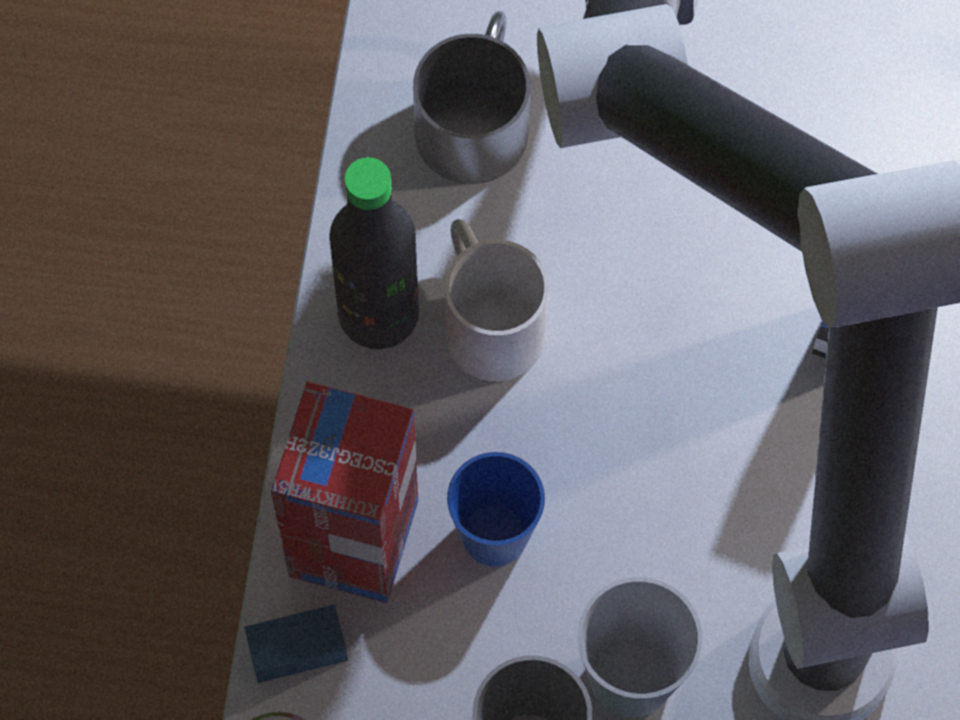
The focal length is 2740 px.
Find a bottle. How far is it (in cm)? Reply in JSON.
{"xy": [374, 260], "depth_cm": 187.0}
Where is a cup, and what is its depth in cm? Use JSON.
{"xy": [495, 506], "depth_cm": 196.2}
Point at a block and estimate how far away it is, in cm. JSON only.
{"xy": [296, 643], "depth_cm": 189.7}
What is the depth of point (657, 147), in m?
1.632
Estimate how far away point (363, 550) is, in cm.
183.3
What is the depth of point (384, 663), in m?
1.924
